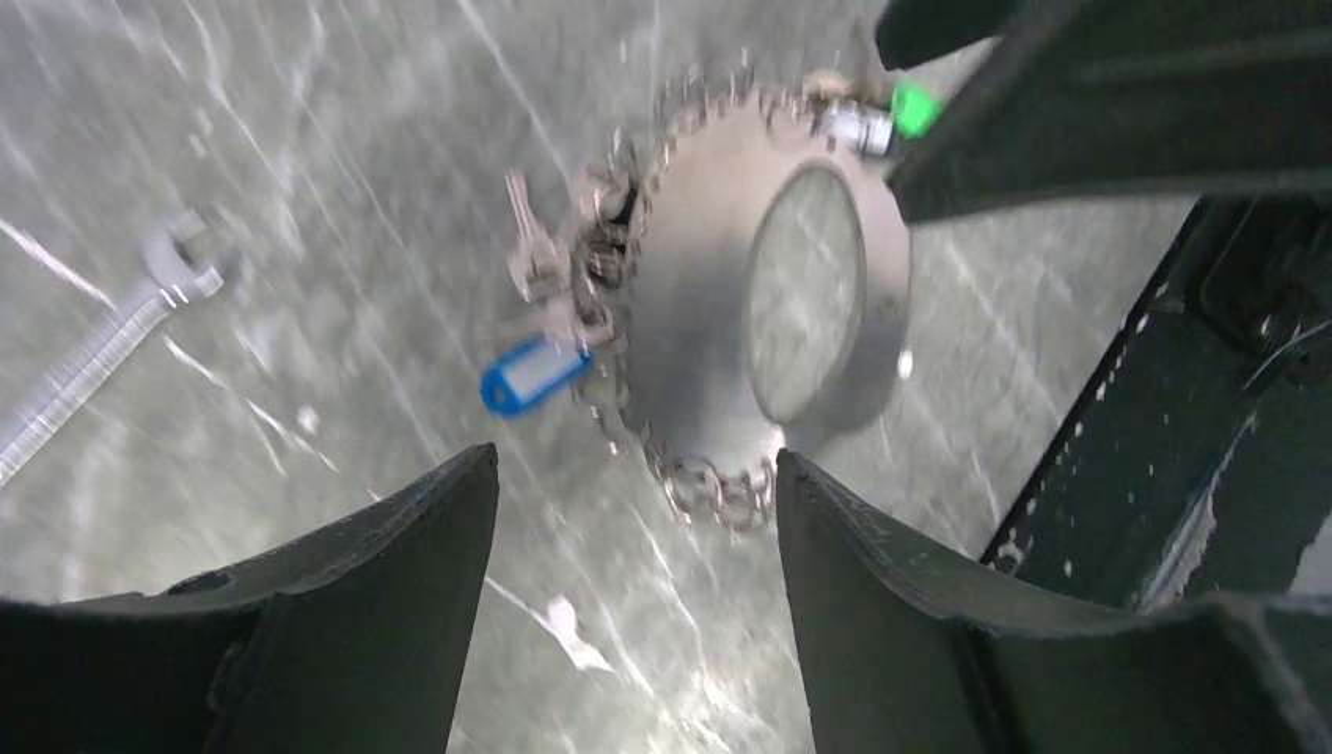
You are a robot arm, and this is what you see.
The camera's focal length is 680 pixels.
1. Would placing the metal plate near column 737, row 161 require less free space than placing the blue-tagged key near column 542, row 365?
no
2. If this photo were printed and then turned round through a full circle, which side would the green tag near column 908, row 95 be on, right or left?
right
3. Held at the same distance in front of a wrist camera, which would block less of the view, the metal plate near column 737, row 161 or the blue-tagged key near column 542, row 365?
the blue-tagged key
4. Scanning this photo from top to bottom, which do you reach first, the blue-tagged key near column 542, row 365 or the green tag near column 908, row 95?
the green tag
